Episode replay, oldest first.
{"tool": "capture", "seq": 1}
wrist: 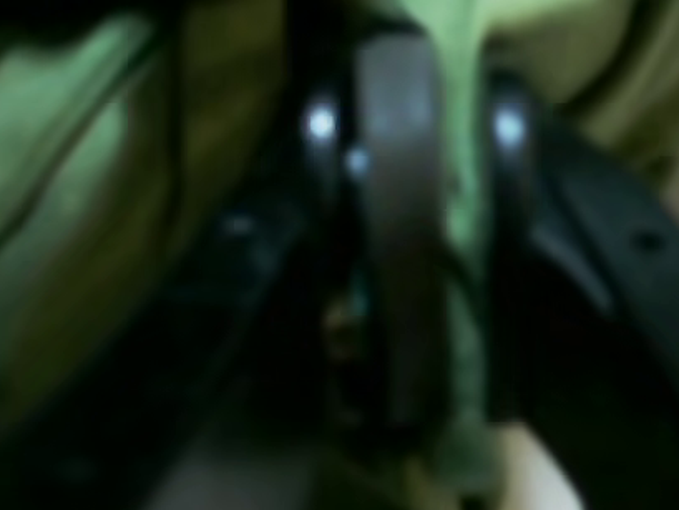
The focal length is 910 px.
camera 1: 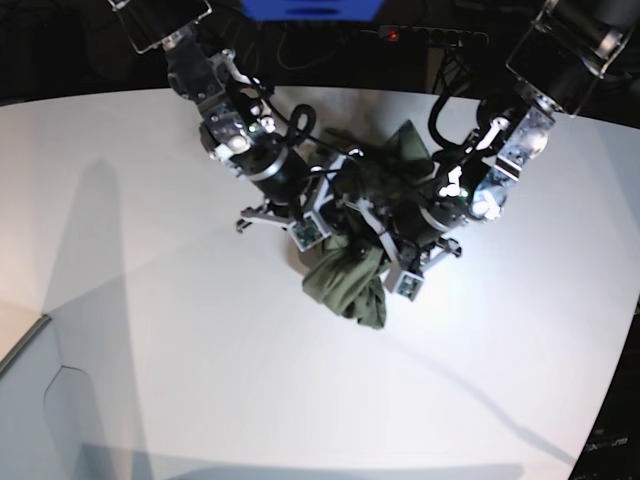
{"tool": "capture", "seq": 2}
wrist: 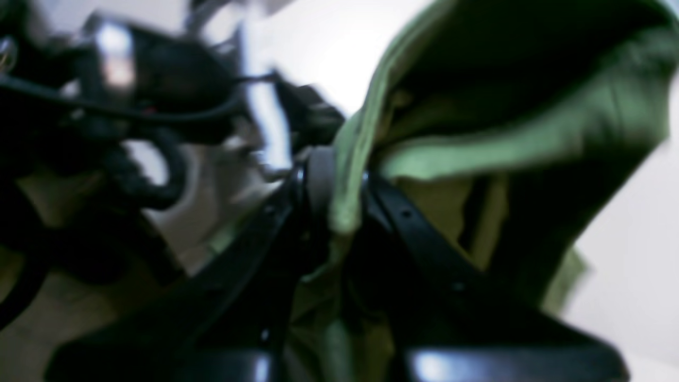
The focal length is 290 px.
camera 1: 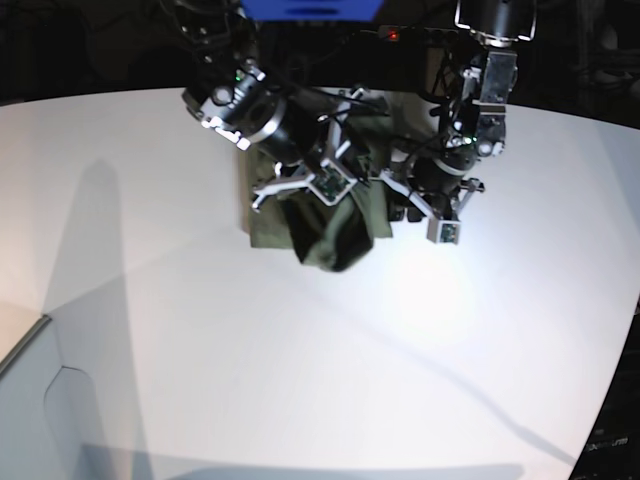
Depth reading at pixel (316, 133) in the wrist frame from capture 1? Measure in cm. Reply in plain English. Looks like 9.8 cm.
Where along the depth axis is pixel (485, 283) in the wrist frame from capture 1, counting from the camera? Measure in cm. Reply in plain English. I'd estimate 9.6 cm.
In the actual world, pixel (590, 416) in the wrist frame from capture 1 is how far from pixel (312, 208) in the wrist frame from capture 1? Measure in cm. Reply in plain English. They're about 3.3 cm apart.
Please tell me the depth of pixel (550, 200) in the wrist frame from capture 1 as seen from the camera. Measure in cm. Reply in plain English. Its depth is about 8.8 cm.
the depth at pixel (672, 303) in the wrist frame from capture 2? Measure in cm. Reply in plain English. That's 20.7 cm.
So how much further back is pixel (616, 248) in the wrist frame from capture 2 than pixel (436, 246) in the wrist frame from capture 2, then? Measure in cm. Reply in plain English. 15.2 cm behind.
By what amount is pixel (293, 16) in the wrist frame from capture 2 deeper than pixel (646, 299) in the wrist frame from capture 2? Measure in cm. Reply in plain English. Pixel (293, 16) in the wrist frame from capture 2 is farther by 8.6 cm.
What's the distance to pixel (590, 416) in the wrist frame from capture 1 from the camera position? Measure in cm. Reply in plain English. Estimated at 8.1 cm.
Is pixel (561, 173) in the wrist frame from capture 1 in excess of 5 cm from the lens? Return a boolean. true
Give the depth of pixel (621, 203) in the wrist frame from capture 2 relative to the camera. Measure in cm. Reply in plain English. Depth: 23.4 cm.
